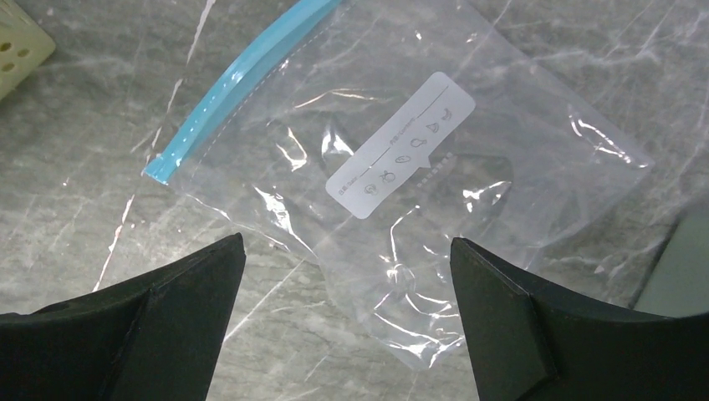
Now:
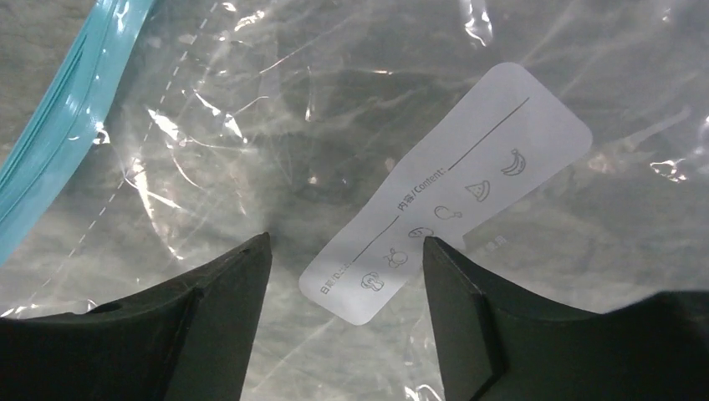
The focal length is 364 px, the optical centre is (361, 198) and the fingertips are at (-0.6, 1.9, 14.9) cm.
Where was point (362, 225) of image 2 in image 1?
[364, 155]
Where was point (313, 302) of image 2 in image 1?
[333, 199]
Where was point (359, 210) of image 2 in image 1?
[365, 147]
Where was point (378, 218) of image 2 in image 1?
[375, 149]
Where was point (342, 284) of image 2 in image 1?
[352, 190]
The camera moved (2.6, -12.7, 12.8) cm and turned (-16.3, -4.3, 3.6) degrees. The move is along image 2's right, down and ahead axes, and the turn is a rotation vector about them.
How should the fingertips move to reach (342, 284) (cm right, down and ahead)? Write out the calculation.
Match in image 1: (352, 190)
Lens distortion: small
Without the rotation = (352, 190) rotated by (16.3, 4.3, -3.6) degrees = (376, 83)
Parallax in y = 83 - 284 = -201 px
Pixels from centre = 83 - 198 = -115 px
Depth = (focal length * move down - pixels from centre * move ahead) / parallax = (364 * (-12.7) - (-115) * 12.8) / (-201) = (-4622.8 - (-1472)) / (-201) = -3150.8 / (-201) = 15.7 cm
Right of the camera = (x - centre x) * depth / focal length = (342 - 361) * 15.7 / 364 = -0.8 cm
Down from the camera = (y - centre y) * depth / focal length = (284 - 198) * 15.7 / 364 = 3.7 cm
Offset = (right, down, depth) - fingertips = (-0.8, 3.7, 15.7) - (-0.6, 1.9, 14.9) = (-0.2, 1.8, 0.8) cm
Would the fingertips close on that exact spot? maybe
